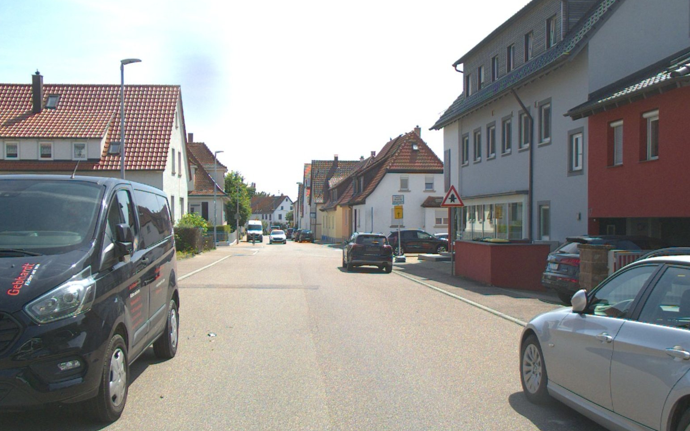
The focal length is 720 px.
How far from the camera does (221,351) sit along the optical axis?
9.19 metres

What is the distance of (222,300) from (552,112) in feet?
44.1

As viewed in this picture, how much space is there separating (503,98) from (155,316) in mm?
23552

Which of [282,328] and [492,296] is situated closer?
[282,328]

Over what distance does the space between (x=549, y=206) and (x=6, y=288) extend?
21521 millimetres

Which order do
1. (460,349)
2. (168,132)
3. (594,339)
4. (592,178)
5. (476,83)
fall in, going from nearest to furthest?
(594,339)
(460,349)
(592,178)
(476,83)
(168,132)

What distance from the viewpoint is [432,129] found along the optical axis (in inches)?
1466

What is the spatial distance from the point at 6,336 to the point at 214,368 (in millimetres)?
3431

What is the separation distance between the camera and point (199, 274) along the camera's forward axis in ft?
81.5

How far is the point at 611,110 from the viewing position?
1979 cm

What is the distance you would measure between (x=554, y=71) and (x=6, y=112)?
32.0 m

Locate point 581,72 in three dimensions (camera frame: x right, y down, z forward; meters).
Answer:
(7.09, -4.09, 21.86)

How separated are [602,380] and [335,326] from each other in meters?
6.79

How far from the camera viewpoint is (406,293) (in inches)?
749

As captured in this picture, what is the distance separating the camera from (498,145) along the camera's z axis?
2940cm

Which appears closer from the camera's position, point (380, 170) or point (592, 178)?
point (592, 178)

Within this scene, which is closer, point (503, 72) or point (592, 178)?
point (592, 178)

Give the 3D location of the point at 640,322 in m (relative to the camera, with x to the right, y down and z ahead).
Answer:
(2.05, 0.71, 5.03)

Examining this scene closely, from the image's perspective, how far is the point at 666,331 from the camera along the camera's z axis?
15.1 ft

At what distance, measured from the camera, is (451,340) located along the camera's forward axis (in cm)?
1061

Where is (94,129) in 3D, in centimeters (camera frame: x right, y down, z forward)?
(-1395, -459, 4013)

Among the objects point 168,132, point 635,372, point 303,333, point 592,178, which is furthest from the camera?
point 168,132

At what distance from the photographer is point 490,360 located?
29.2 feet
